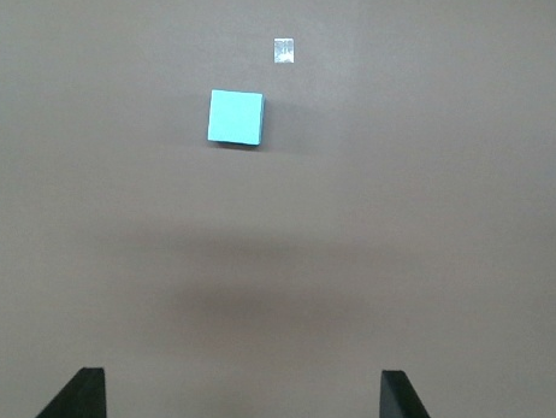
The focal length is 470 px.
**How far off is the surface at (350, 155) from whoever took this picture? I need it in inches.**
24.0 inches

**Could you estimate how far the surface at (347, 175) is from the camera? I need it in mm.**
615 millimetres

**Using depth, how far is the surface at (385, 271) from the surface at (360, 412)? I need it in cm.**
21.3 centimetres

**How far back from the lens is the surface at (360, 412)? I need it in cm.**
67.3 centimetres

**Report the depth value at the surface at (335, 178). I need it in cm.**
61.6 centimetres

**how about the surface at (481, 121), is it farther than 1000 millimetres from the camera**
No

